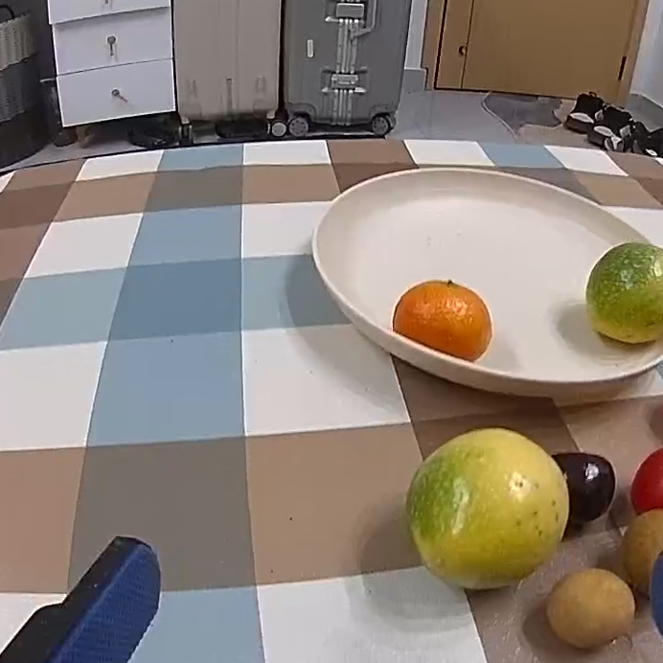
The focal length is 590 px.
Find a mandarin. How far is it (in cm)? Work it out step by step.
Location: (443, 320)
Opposite edges: (399, 299), (492, 334)
Apparent size = √((492 − 399)² + (334 − 299)²) = 99 px
Physical size ≈ 5.4 cm
Depth = focal length × physical size ÷ apparent size = 590 × 5.4 ÷ 99 = 32.2 cm
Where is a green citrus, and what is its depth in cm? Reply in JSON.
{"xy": [637, 294], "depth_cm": 32.4}
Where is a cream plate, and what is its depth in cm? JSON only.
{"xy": [420, 221], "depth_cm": 44.3}
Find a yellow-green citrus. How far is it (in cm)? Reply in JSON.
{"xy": [487, 507], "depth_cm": 20.0}
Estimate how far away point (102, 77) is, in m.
1.671
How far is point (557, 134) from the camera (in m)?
2.330
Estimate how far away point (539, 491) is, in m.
0.206
